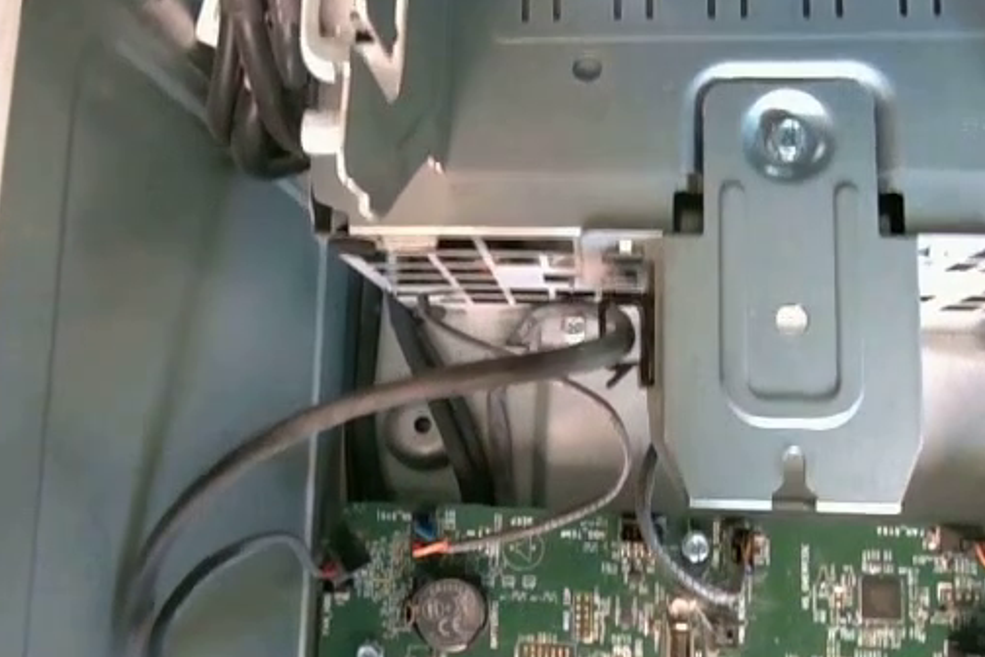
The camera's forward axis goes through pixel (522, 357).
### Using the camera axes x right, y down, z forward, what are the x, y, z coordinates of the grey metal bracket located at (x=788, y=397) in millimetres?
(50, 8, 147)

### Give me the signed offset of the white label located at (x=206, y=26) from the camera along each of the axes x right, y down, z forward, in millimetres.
(-63, -67, 155)

